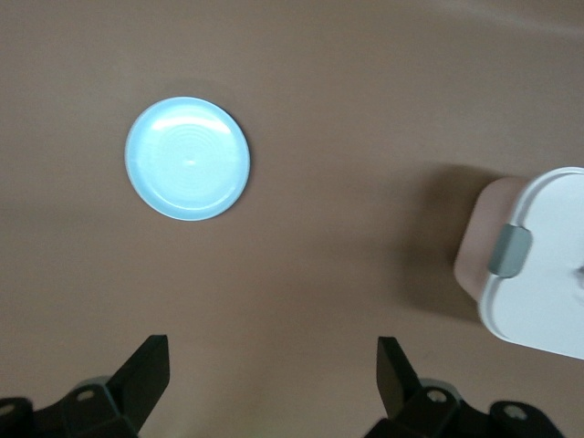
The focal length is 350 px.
[INFO] range to the point at (441, 277) (centimetres): 60.8
[INFO] sensor-to-blue plate at (188, 158) distance (centimetres): 54.7
[INFO] the point at (488, 228)-the point at (444, 223) closer to camera: point at (488, 228)
[INFO] the point at (110, 152) z distance from camera (centimetres): 54.8
[INFO] measured depth of the point at (347, 207) (centimetres): 57.7
[INFO] the point at (255, 164) z distance from camera (centimetres): 55.8
